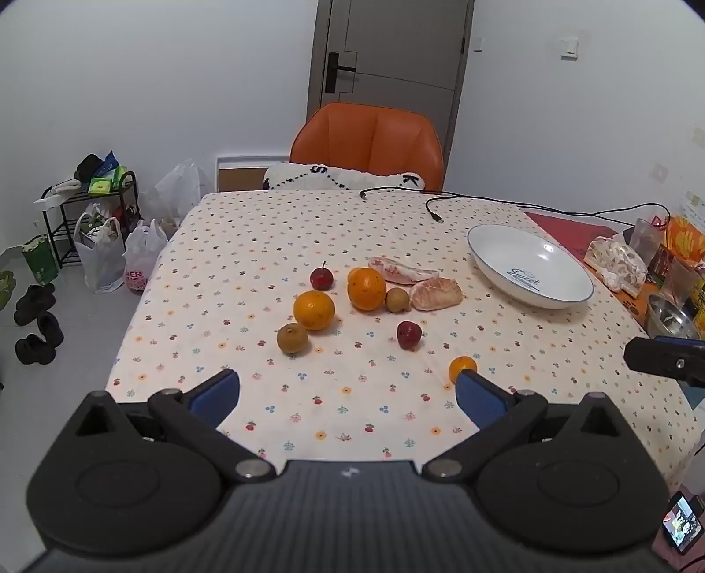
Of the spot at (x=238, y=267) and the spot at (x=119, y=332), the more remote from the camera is the spot at (x=119, y=332).
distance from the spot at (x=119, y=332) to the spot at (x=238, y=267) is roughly 1.24 metres
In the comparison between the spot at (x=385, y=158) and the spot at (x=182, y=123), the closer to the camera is the spot at (x=385, y=158).
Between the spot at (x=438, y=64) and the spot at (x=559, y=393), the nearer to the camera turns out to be the spot at (x=559, y=393).
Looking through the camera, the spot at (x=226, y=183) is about 1.60 metres away.
